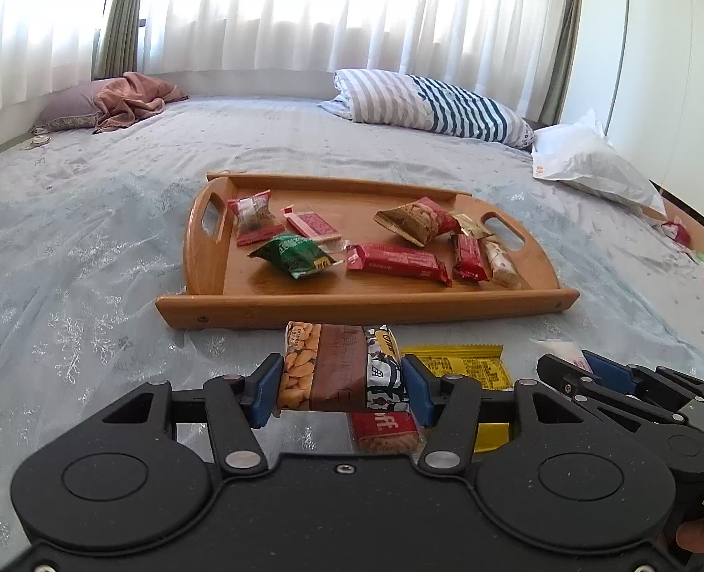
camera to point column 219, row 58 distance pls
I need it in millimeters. 1253 millimeters
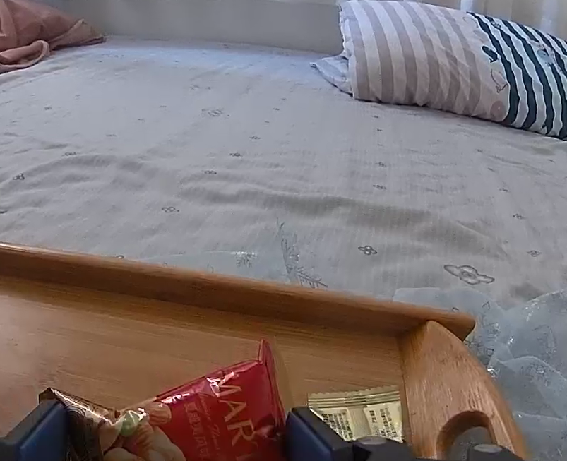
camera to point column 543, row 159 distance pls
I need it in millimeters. 788 millimeters
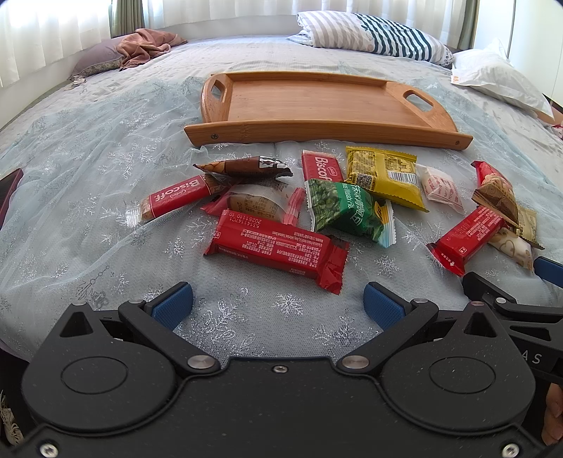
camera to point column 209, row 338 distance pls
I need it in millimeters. 125 millimeters
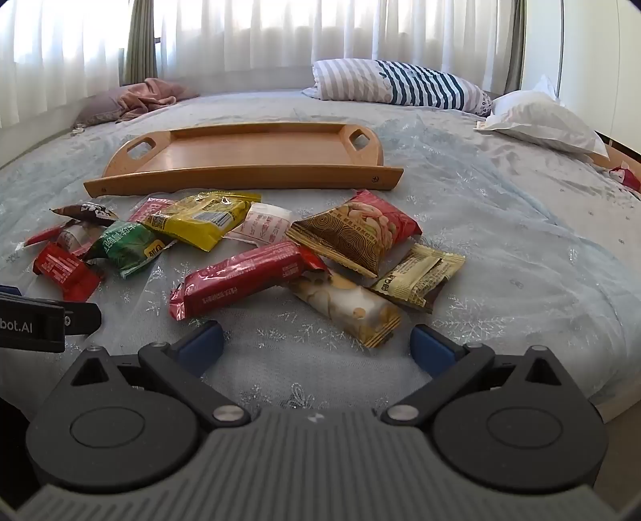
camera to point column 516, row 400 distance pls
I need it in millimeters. 52 millimeters
